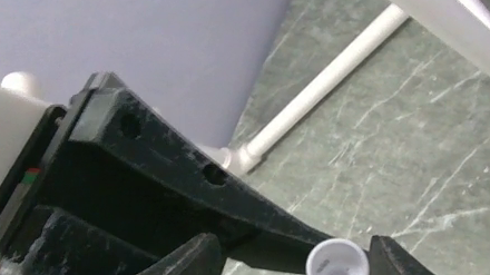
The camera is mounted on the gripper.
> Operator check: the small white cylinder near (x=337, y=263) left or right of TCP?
right
